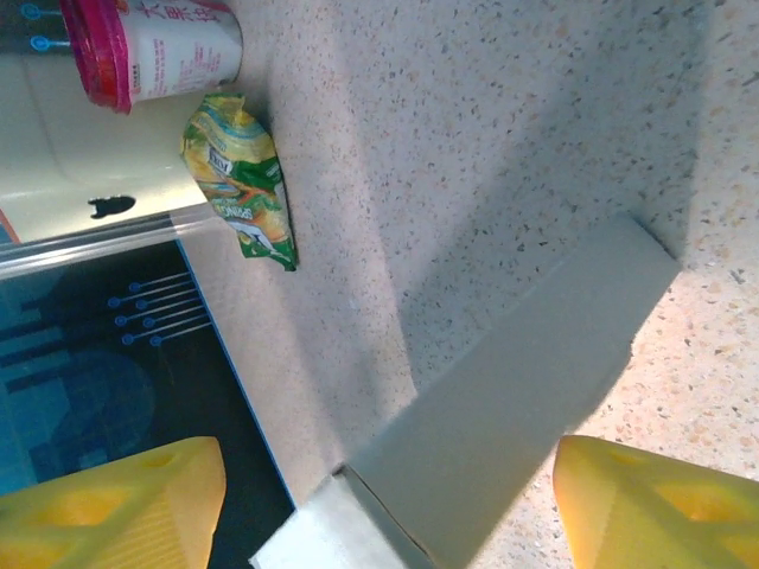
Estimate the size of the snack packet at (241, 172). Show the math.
Real span ≈ 15.1 cm
Edge pixels: (200, 106), (297, 261)
Span in the image = √((297 − 200)² + (261 − 106)²) = 183 px
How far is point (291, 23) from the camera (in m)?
0.305
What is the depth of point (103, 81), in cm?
33.3
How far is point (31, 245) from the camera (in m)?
0.754
